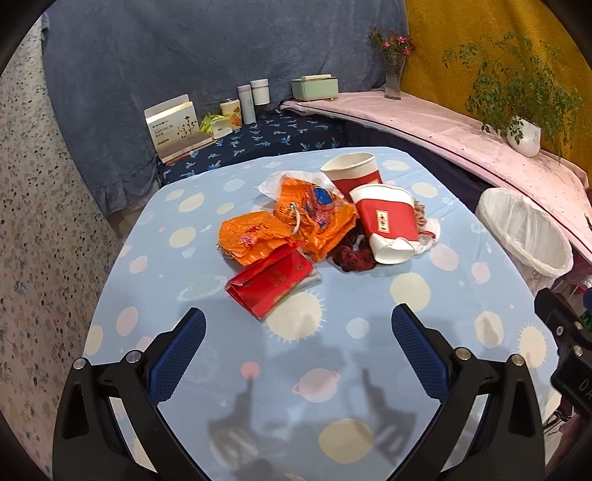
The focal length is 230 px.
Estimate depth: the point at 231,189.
44.3 centimetres.

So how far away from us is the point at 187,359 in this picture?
8.2 centimetres.

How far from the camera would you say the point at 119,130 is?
60.4 centimetres.

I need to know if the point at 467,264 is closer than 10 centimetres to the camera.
No.

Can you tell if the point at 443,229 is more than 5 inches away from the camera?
Yes.

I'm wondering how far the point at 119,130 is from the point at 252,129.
56.5 centimetres.

